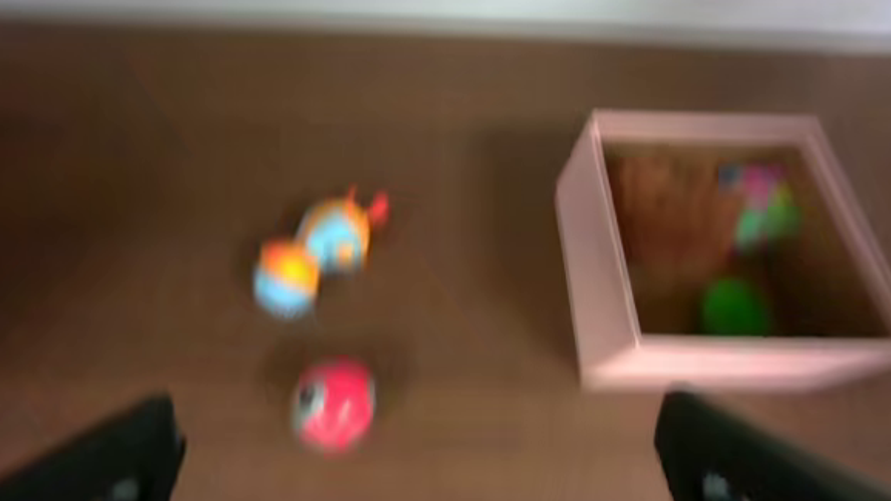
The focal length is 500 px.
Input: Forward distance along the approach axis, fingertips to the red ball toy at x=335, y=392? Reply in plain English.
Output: Counting only the direction the gripper points, the red ball toy at x=335, y=392 is ahead of the jaw tips by 0.188 meters.
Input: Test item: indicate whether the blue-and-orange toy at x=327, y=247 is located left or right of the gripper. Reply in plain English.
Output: Relative to my fingers, the blue-and-orange toy at x=327, y=247 is on my left.
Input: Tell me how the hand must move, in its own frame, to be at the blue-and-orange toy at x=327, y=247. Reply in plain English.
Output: The hand-frame displacement from the fingertips to the blue-and-orange toy at x=327, y=247 is 0.078 meters left, 0.113 meters down and 0.292 meters forward.
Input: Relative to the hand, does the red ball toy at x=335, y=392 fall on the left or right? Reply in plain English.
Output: To grasp the red ball toy at x=335, y=392, the jaws have to slide left.
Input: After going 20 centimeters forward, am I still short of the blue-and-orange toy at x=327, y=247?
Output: Yes.
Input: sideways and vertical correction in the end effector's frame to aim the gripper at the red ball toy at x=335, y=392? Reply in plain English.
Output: To line the gripper up with the red ball toy at x=335, y=392 in its own frame, it should move 0.059 meters left and 0.170 meters down.
